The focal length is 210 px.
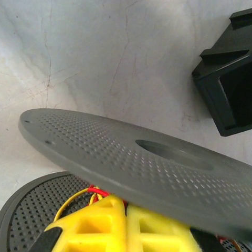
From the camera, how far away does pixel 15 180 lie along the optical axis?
188 millimetres

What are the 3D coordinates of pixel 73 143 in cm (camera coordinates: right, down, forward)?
(-2.0, 0.7, 7.9)

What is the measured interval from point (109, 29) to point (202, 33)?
159mm

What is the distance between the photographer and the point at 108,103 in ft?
0.76

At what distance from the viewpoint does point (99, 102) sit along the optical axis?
22.5 cm

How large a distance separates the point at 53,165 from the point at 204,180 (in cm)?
16.4

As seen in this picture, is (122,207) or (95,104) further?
(95,104)

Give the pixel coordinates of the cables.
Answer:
[93,191]

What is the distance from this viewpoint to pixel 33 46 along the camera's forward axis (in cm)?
17.8

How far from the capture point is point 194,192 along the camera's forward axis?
0.226 feet

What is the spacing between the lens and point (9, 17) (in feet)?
0.54

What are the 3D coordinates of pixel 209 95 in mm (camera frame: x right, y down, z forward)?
(112, -41, 280)

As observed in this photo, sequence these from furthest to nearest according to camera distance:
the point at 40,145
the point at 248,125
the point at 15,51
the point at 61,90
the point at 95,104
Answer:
the point at 248,125 > the point at 95,104 > the point at 61,90 > the point at 15,51 > the point at 40,145

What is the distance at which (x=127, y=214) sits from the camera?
0.233ft

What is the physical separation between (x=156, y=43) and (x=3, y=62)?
17.1 centimetres

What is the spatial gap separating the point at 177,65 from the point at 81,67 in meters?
0.14

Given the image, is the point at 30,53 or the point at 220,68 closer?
the point at 30,53

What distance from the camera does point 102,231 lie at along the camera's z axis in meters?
0.07
